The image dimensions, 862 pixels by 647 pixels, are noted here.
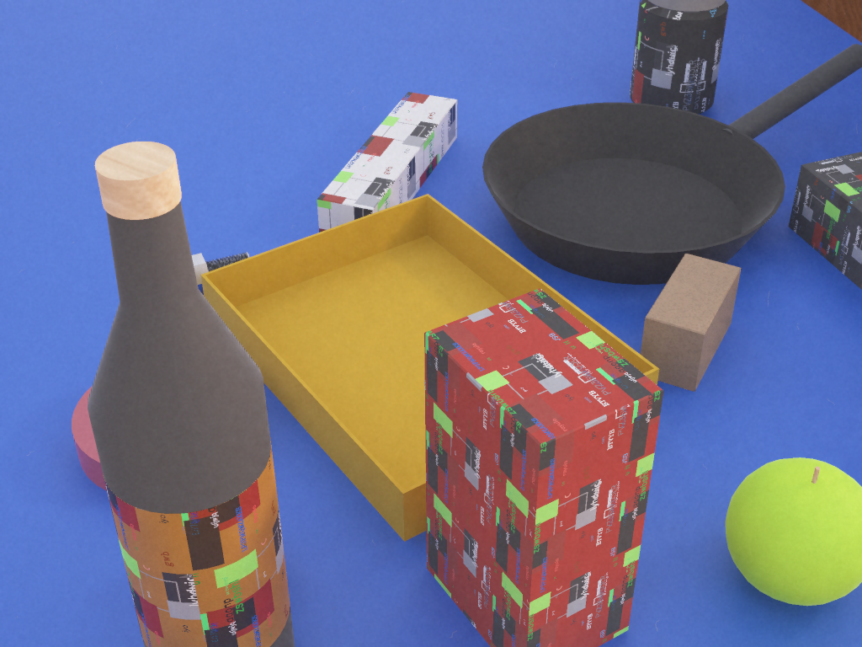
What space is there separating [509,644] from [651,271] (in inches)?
14.25

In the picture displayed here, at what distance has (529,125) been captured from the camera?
101.9 centimetres

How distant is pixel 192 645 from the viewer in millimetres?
561

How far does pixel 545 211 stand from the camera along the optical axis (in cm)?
97.7

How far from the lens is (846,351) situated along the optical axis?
83.4cm

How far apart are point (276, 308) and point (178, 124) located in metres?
0.322

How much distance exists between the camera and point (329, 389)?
0.799 meters

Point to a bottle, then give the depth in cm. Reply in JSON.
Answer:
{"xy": [183, 431], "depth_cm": 48.4}

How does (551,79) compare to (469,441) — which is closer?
(469,441)

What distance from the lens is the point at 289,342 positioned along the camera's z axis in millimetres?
840

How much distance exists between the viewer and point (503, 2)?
52.92 inches

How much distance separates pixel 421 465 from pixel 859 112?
2.082 ft

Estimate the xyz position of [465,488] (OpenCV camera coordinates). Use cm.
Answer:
(1.7, 8.3, 59.2)

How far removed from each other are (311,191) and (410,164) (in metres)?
0.095

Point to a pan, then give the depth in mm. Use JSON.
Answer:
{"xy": [644, 181], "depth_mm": 1015}

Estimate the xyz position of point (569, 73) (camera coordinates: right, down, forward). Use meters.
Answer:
(0.140, -0.252, 1.194)

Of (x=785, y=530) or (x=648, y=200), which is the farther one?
(x=648, y=200)

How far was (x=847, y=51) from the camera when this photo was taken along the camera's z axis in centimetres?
106.1

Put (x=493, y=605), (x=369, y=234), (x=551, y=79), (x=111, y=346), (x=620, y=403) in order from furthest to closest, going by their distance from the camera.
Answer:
1. (x=551, y=79)
2. (x=369, y=234)
3. (x=493, y=605)
4. (x=620, y=403)
5. (x=111, y=346)
